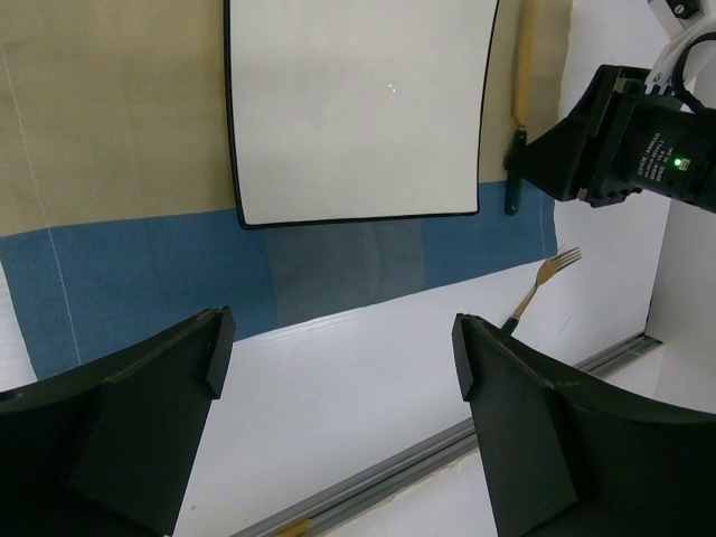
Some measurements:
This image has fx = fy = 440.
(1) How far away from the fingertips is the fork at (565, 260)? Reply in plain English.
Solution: That's about 0.449 metres.
